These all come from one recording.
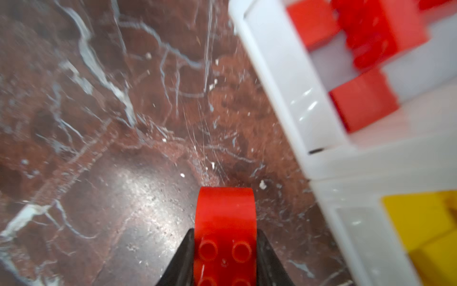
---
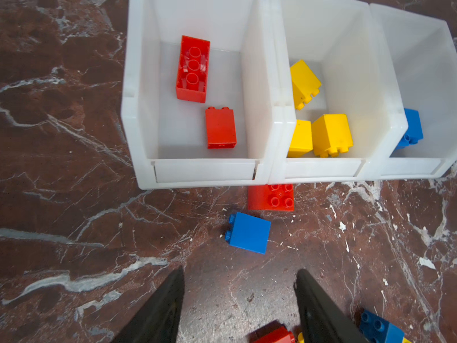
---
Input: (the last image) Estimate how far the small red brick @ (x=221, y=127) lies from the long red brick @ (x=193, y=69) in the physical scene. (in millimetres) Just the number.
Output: 73
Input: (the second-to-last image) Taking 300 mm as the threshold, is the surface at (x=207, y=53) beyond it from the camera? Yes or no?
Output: no
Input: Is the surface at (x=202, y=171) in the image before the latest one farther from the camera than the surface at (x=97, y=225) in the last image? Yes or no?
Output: no
